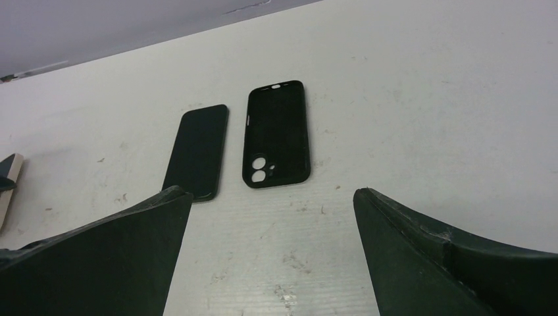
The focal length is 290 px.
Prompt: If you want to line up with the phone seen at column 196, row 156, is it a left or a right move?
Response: Left, I think.

